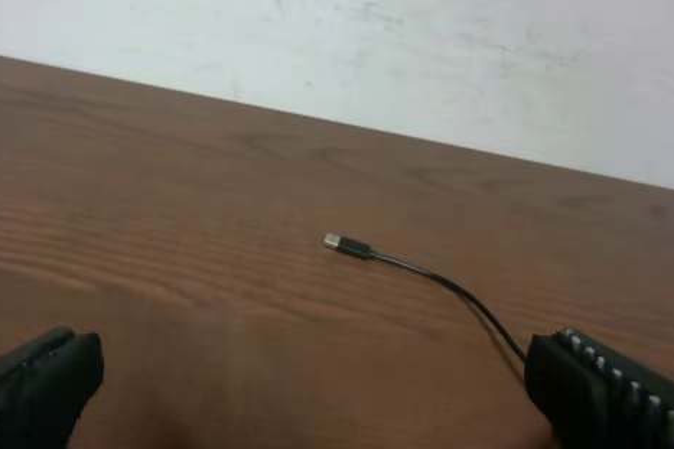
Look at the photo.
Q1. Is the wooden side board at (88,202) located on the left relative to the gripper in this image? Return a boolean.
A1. True

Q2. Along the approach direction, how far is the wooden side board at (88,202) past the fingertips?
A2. About 26.3cm

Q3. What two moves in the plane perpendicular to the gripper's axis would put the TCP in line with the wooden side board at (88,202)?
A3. Left: 18.5cm, down: 10.3cm

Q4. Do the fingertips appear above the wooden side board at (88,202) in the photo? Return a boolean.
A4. False

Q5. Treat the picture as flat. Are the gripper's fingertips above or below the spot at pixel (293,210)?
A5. Below

